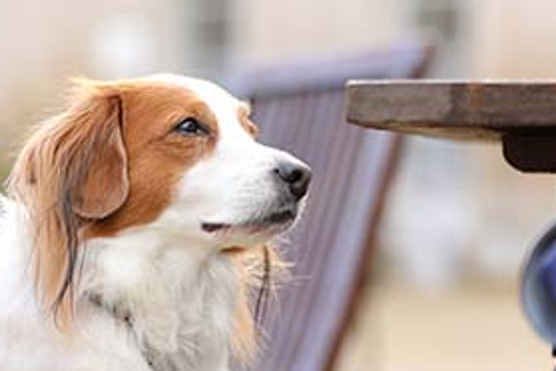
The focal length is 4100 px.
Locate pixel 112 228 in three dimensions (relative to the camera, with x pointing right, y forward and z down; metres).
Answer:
(-0.19, 4.83, 0.05)

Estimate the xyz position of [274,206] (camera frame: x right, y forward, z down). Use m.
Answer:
(0.00, 4.90, 0.03)

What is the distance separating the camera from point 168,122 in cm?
497

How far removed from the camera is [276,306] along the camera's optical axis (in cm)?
664

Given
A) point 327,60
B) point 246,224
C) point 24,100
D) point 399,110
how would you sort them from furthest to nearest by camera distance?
1. point 24,100
2. point 327,60
3. point 246,224
4. point 399,110

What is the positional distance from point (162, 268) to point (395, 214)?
1067 inches

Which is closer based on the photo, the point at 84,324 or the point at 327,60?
the point at 84,324

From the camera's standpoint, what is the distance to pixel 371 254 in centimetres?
799

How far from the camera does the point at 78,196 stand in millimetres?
4779

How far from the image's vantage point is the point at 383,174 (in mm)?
7942

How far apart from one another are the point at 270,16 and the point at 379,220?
25523 mm

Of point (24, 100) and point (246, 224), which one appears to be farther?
point (24, 100)

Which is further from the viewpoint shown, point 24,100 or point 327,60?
point 24,100

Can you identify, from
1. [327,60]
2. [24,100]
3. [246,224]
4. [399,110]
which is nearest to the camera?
[399,110]

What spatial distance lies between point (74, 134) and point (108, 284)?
0.19 meters

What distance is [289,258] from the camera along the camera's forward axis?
8.34 metres

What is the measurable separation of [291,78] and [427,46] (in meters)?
0.76

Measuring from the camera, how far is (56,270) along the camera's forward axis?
4.65 meters

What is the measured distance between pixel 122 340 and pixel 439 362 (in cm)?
1696

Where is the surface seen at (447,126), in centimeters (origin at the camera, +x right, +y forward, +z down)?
(18, 434, -6)

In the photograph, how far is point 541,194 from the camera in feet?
101

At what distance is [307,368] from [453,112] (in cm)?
359

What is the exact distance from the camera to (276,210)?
4911 mm
